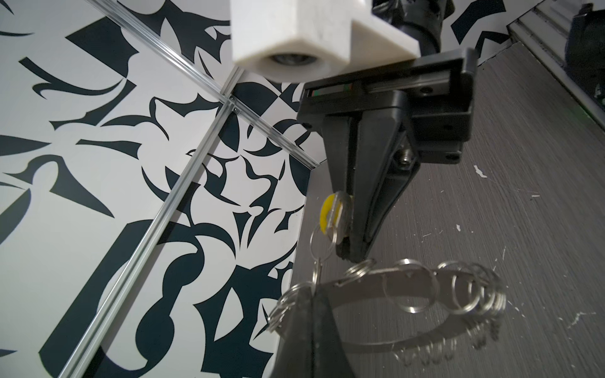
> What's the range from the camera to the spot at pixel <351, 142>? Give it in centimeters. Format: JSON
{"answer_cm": 12.5}
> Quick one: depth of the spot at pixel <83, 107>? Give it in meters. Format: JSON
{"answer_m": 0.506}
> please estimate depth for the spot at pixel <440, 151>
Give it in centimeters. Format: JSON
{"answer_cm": 13.5}
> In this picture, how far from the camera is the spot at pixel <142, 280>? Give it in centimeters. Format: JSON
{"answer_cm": 48.0}
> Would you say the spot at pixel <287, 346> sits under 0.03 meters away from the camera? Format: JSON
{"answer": false}
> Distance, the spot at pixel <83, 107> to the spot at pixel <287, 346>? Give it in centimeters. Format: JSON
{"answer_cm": 72.8}
